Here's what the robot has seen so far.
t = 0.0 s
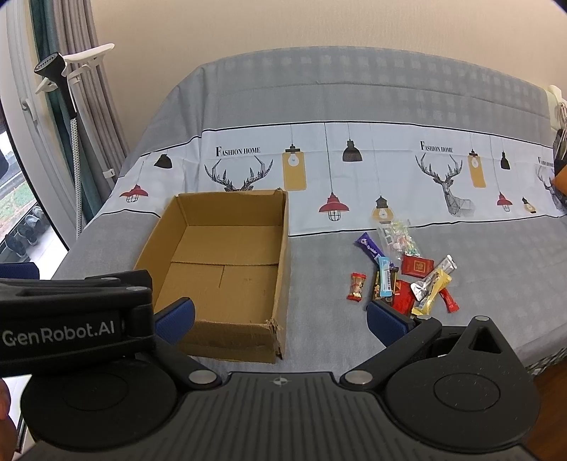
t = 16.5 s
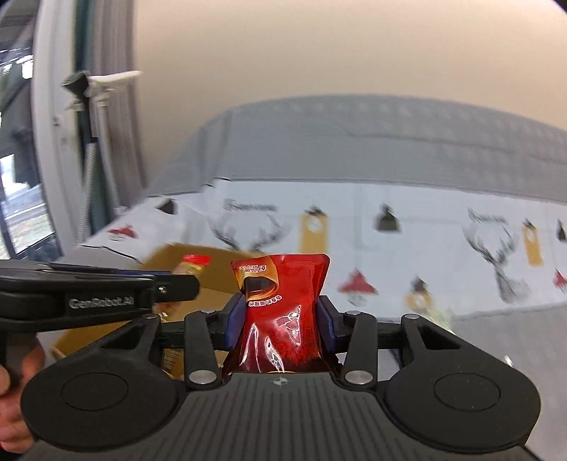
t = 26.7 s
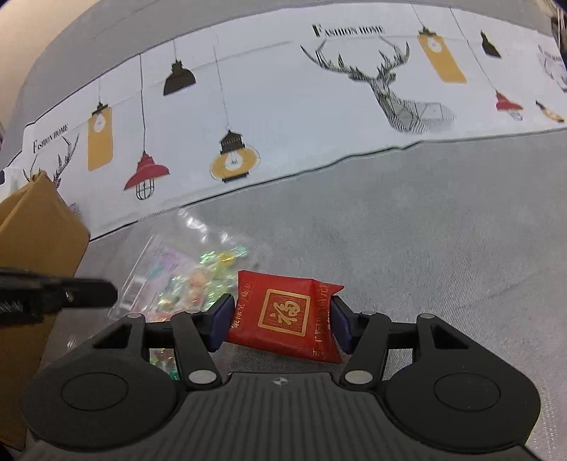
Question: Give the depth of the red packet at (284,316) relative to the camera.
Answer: 5.2 in.

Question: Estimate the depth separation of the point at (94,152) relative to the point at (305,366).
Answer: 8.6 in.

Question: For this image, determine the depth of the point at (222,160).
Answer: 13.0 in.

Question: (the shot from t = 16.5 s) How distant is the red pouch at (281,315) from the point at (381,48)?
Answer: 34.2 in.

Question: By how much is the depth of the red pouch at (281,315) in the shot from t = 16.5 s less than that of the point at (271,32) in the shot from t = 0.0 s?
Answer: 22.9 in.

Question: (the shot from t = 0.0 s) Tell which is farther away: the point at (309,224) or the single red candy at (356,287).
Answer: The point at (309,224).

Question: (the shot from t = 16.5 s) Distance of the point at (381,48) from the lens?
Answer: 24.7 in.

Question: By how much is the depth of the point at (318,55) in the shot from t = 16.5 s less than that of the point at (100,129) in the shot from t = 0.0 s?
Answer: 6.1 in.

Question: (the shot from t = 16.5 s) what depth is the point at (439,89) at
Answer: 24.4 in.

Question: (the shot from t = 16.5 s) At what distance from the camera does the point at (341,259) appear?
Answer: 22.2 in.

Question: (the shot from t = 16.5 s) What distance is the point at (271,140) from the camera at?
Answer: 26.6 in.

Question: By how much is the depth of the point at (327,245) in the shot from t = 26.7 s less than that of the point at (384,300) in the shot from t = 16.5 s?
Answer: 11.3 in.

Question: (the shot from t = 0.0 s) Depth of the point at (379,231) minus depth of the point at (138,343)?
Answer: 23.1 in.

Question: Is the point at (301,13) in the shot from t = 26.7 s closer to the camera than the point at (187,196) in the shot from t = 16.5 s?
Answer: Yes.

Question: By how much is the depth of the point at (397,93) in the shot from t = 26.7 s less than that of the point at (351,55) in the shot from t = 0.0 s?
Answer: 13.8 in.

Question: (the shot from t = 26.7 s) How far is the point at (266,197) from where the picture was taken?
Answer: 11.0 in.

